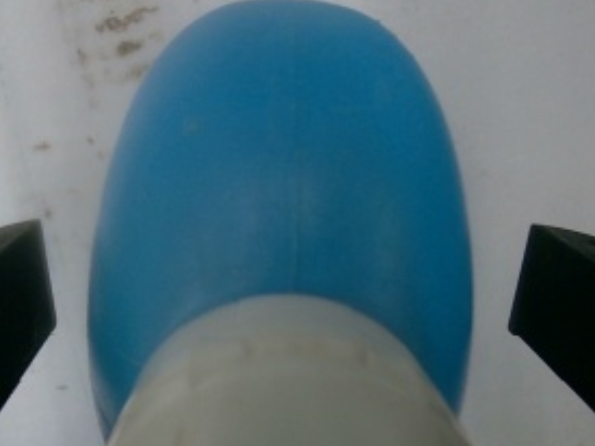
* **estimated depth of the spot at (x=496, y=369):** 0.250 metres
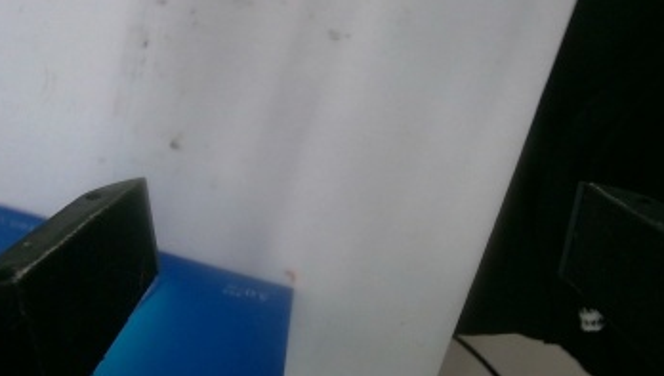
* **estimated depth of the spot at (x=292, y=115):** 0.309 metres
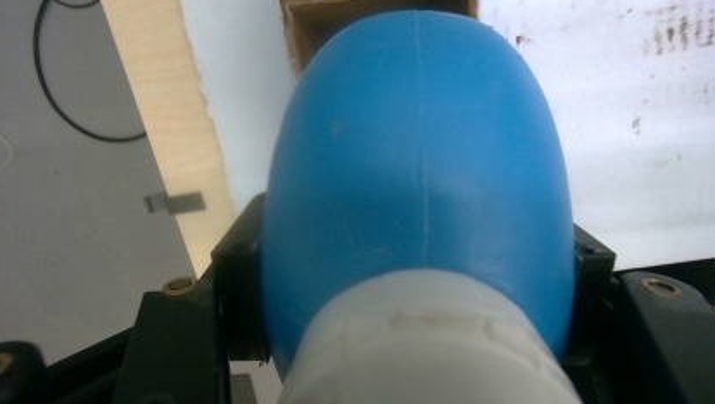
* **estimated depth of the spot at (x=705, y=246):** 0.401 metres
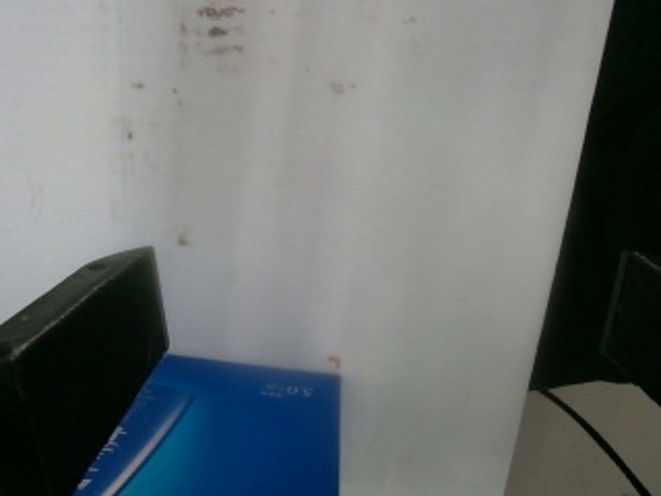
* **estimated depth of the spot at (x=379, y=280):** 0.311 metres
